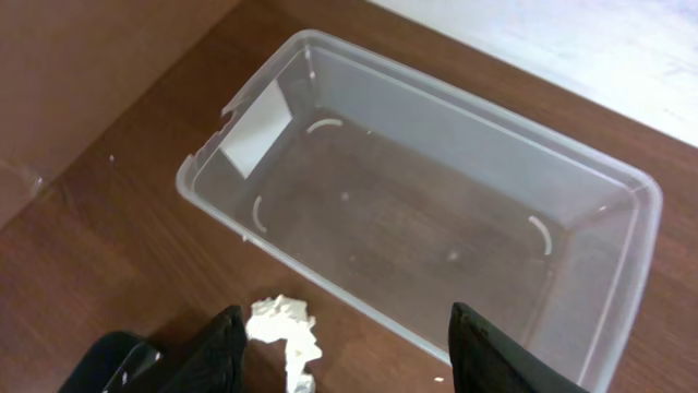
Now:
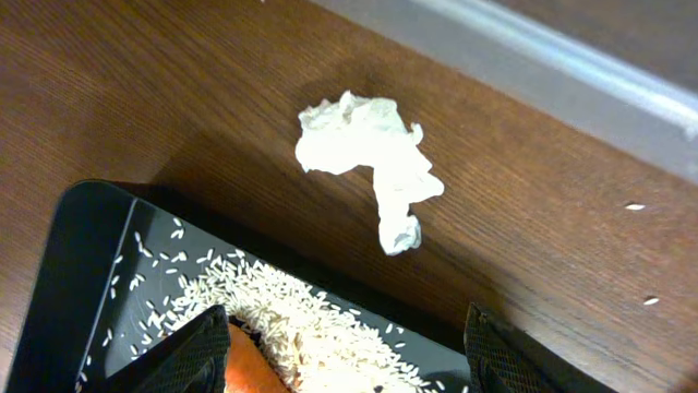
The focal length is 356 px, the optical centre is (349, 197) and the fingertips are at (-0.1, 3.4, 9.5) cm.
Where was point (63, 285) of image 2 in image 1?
out of view
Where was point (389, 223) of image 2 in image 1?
[294, 377]
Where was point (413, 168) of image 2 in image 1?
[307, 341]
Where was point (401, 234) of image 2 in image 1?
[301, 385]
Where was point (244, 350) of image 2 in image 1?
out of view
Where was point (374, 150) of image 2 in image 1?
[288, 329]
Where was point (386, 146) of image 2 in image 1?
[294, 327]
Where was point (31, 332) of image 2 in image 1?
out of view
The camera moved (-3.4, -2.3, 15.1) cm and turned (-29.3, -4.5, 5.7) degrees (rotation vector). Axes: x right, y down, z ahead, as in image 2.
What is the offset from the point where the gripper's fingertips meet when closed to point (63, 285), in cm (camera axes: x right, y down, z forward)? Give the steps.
Same point in image 1: out of view, so can't triangulate
Depth: about 19.0 cm
Right of the camera: about -15.5 cm
Down from the camera: about 4.8 cm
Offset = (right, down, depth) - fingertips = (-15.5, 4.8, 19.0) - (-0.1, 3.4, 9.5) = (-15.4, 1.4, 9.5) cm
Would the fingertips close on that exact spot? no
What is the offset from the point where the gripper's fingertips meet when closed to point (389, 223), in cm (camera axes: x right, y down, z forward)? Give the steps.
Same point in image 1: (294, 377)
Lens distortion: small
Without the rotation = (294, 377) rotated by (29.3, 4.5, -5.7) degrees = (335, 184)
Disparity in x = 335 - 389 = -54 px
Pixels from centre = 335 - 349 = -14 px
Depth = (focal length * move right - pixels from centre * move ahead) / disparity = (356 * (-3.4) - (-14) * 15.1) / (-54) = (-1210.4 - (-211.4)) / (-54) = -999 / (-54) = 18.5 cm
Right of the camera = (x - centre x) * depth / focal length = (389 - 349) * 18.5 / 356 = 2.1 cm
Down from the camera = (y - centre y) * depth / focal length = (223 - 197) * 18.5 / 356 = 1.4 cm
Offset = (right, down, depth) - fingertips = (2.1, 1.4, 18.5) - (-0.1, 3.4, 9.5) = (2.2, -2.0, 9.0) cm
Would the fingertips close on that exact spot? no
